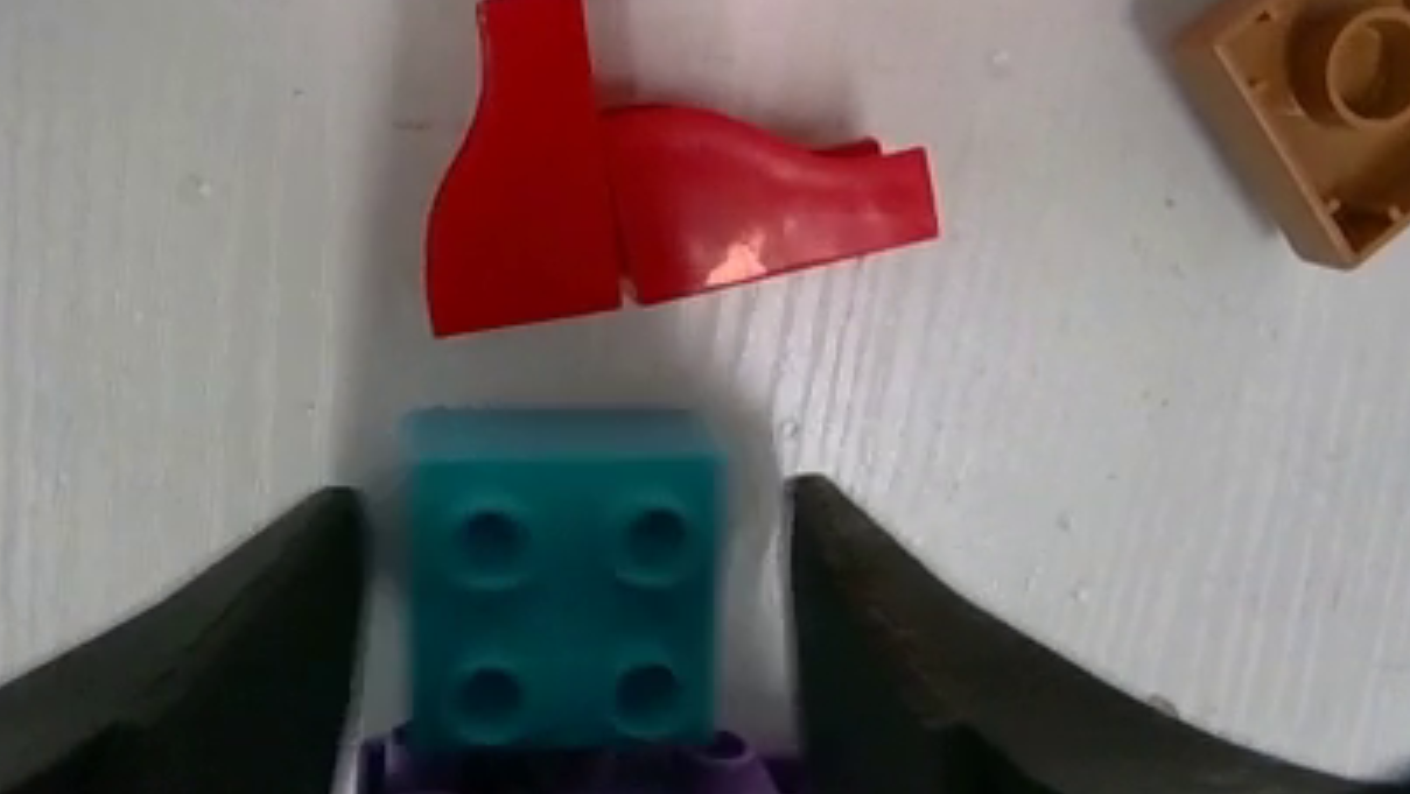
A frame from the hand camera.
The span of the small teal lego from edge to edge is 31 millimetres.
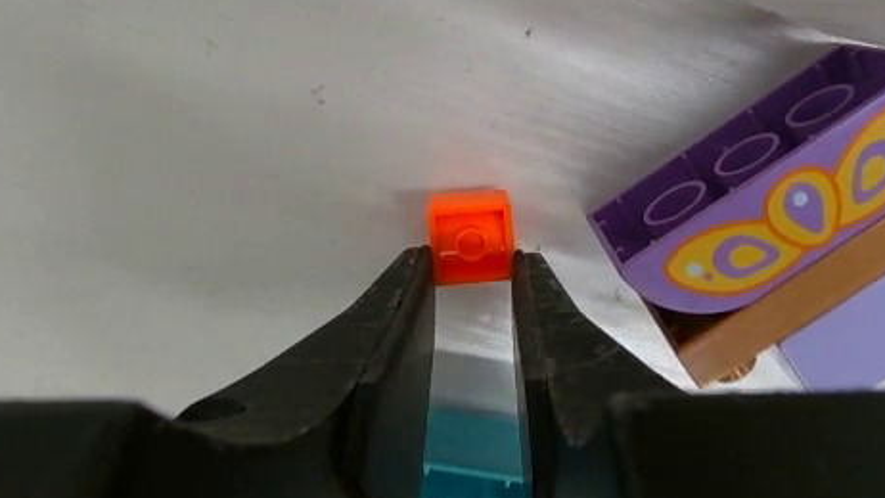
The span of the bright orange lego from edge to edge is 17 millimetres.
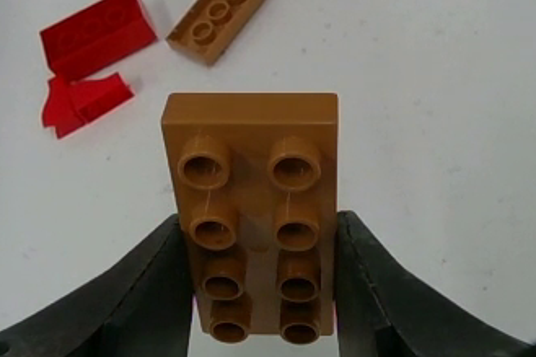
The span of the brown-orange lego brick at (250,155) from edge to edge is 31 millimetres.
